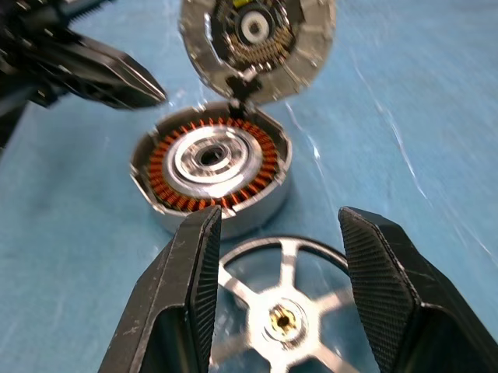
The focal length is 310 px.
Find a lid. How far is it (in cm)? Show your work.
Position in the image: (275, 42)
Opposite edges: (187, 52), (328, 52)
Apparent size = 328 - 187 = 141 px
Actual size ≈ 8.7 cm
Distance = focal length × actual size / apparent size = 310 × 8.7 / 141 = 19.1 cm
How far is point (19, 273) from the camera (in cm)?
16.8
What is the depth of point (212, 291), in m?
0.079
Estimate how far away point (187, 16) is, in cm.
18.4
